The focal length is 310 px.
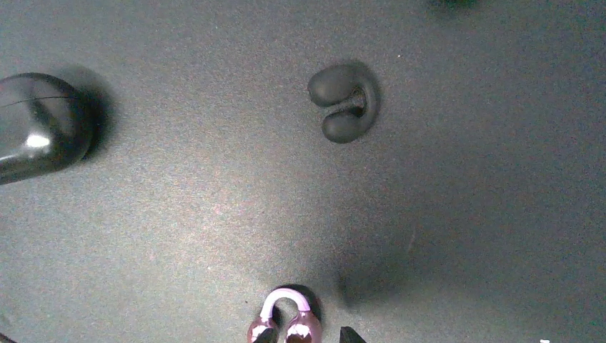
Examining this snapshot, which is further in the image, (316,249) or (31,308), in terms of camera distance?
(31,308)

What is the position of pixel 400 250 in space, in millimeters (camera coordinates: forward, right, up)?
(117, 38, -29)

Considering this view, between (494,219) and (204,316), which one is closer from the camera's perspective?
(494,219)

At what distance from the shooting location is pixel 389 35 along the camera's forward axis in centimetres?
10.9

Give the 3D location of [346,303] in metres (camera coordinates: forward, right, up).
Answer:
(0.122, 0.019, -0.052)

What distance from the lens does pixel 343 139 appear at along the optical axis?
0.109 metres

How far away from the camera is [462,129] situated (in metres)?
0.109

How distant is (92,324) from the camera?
14.3cm

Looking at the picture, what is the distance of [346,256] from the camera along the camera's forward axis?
0.394 ft

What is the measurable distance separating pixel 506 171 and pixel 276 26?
9.8cm

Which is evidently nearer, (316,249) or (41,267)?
(316,249)

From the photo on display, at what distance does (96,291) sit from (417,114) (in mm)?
158

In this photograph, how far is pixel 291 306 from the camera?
0.415ft

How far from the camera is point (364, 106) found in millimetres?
112

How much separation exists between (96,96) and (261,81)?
0.073 metres

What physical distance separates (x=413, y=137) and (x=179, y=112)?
0.092 meters

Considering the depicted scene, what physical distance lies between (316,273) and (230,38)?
0.097 m

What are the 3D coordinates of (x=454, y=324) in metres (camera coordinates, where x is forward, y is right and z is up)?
(0.116, 0.059, -0.057)

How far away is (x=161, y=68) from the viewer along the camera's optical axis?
4.89 inches

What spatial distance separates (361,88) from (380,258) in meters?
0.064

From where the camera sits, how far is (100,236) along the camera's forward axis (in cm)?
13.7
